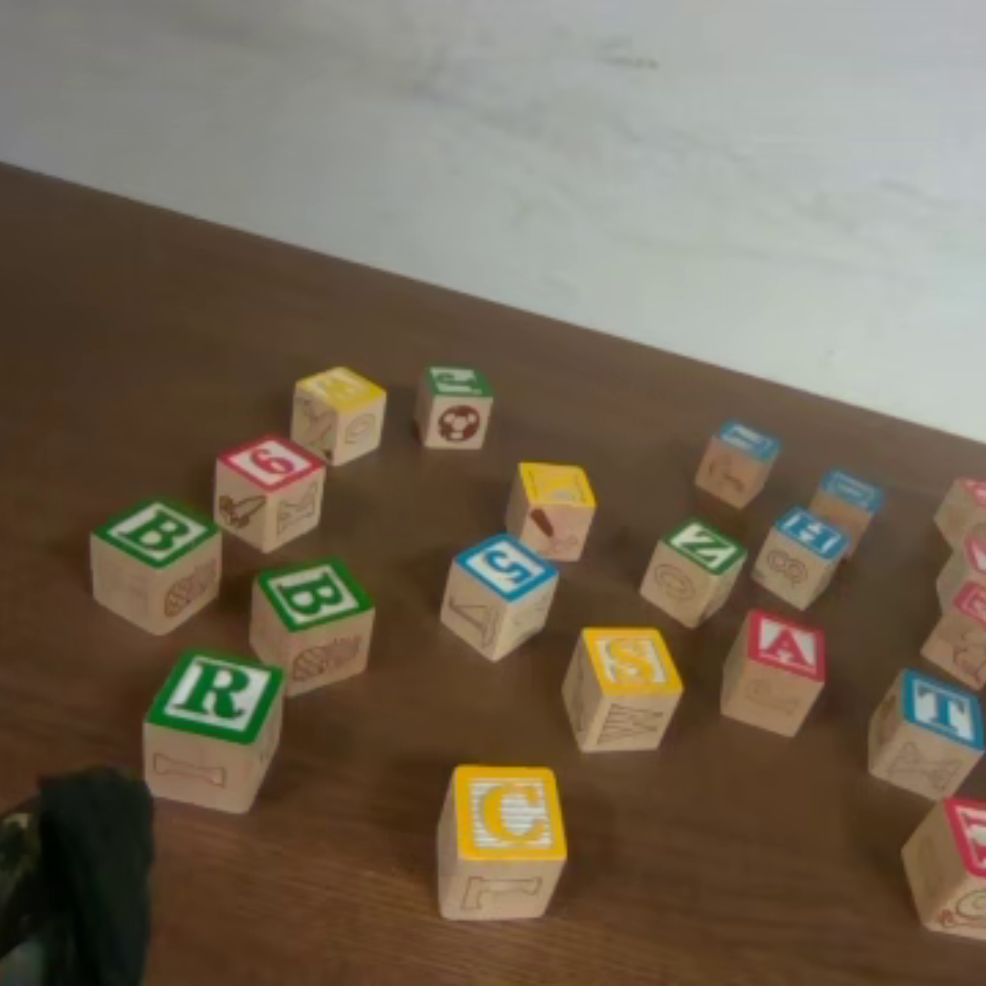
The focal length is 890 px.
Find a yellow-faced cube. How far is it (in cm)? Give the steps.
Pixel: (499, 831)
Edges: (502, 768), (502, 918)
Size in the image = 918 - 768 = 150 px
Actual size ≈ 4.1 cm
Distance from the camera = focal length · actual size / size in the image = 890 · 4.1 / 150 = 24.3 cm
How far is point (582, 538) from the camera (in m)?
0.388
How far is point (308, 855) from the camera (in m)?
0.251
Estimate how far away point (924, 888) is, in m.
0.289
